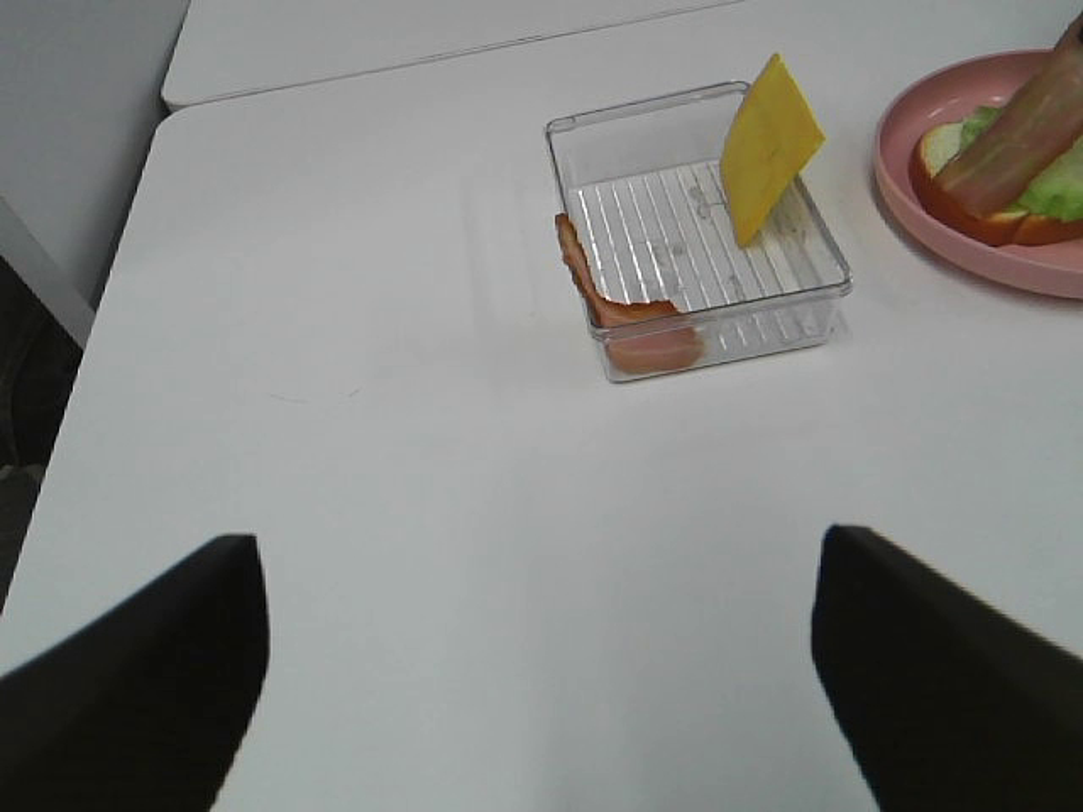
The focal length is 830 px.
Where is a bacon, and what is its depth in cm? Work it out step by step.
Position in the image: (1039, 122)
Endpoints: (1010, 101), (1064, 149)
Apparent size = √((1064 - 1010)² + (149 - 101)²) = 72 px
True size ≈ 3.8 cm
Distance from the camera = focal length × true size / apparent size = 830 × 3.8 / 72 = 43.8 cm
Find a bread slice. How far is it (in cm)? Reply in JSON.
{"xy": [1012, 227], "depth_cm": 45.9}
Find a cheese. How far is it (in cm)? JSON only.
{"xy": [772, 139], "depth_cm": 48.3}
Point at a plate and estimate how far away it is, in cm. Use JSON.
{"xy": [987, 80], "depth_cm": 54.2}
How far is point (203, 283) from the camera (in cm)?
55.0
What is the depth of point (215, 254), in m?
0.568
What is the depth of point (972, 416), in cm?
40.9
